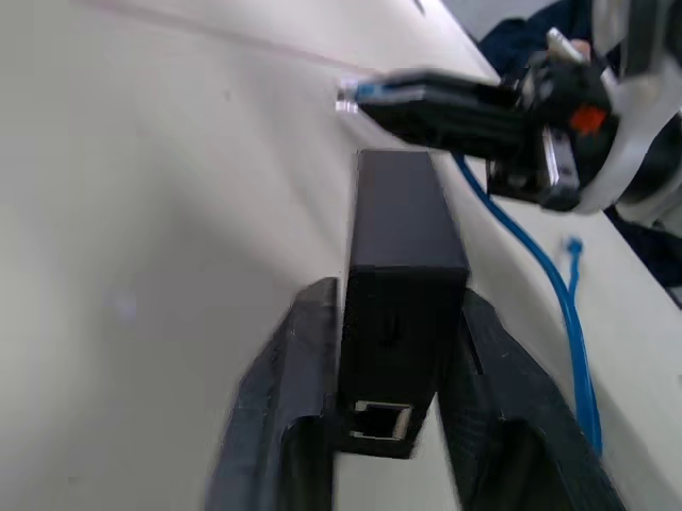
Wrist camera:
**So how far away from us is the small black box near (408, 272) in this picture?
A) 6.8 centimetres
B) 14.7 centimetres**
A

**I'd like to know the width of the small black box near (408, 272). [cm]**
2.0 centimetres.

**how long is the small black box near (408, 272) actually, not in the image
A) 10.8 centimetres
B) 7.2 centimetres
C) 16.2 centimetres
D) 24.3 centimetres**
B

